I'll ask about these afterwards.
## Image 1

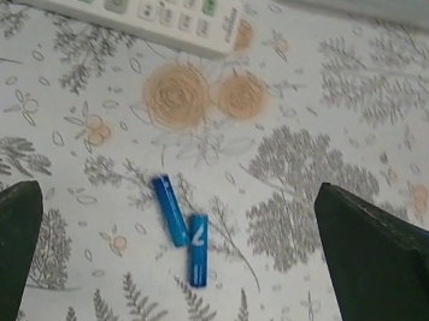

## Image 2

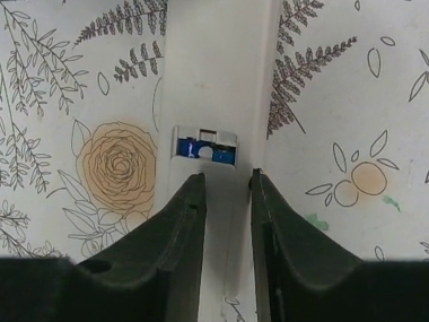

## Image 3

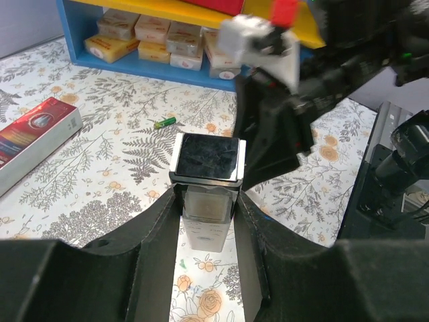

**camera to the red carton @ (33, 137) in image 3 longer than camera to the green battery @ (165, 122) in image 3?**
No.

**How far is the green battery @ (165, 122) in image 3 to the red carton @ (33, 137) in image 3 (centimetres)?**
It comes to 20.8cm.

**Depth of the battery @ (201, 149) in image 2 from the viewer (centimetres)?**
It's roughly 15.3cm from the lens.

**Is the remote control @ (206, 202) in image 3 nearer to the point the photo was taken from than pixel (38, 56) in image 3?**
Yes.

